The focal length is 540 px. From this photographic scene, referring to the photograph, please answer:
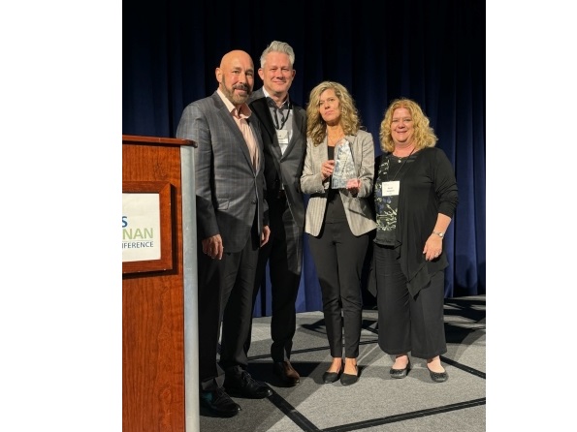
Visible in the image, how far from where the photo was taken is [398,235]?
2.34 meters

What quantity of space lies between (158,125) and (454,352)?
2.33 m

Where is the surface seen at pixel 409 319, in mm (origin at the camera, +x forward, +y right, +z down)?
(2458, 555, 473)

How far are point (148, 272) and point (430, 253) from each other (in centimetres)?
137

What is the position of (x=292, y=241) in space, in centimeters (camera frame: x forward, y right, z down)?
(231, 2, 11)

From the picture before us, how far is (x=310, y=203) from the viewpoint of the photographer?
2.35 meters

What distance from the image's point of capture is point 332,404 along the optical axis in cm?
207

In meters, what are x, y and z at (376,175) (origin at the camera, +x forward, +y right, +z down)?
(2.44, 0.40, -0.18)

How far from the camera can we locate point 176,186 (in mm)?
1370

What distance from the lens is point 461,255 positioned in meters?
4.84

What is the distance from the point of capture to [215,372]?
203 centimetres

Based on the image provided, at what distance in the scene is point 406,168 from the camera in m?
2.36

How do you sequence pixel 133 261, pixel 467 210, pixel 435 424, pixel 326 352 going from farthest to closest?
pixel 467 210 → pixel 326 352 → pixel 435 424 → pixel 133 261

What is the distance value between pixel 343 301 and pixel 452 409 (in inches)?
24.0

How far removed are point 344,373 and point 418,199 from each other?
828 mm

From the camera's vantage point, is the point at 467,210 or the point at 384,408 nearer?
the point at 384,408

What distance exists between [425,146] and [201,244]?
42.1 inches

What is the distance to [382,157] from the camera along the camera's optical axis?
2461mm

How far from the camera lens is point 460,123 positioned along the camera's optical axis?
15.9 feet

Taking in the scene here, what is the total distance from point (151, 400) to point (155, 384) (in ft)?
0.13

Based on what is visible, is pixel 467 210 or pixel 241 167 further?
pixel 467 210

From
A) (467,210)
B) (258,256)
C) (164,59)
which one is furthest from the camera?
(467,210)

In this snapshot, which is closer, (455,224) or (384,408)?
(384,408)
